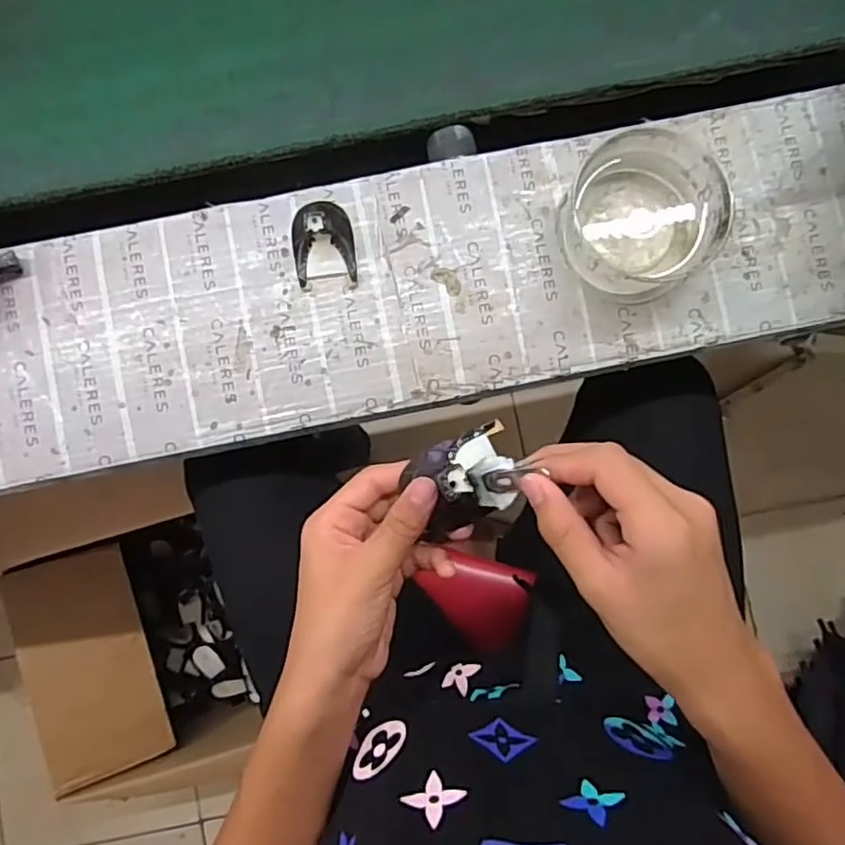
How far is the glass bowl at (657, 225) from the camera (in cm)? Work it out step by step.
Endpoints: (647, 126), (646, 301)
Actual span ≈ 13.7 cm
Apparent span = sqrt((647 - 646)^2 + (301 - 126)^2) = 175 px
Focal length ≈ 630 px
Distance from the camera = focal length * actual span / apparent span = 630 * 13.7 / 175 = 49.3 cm
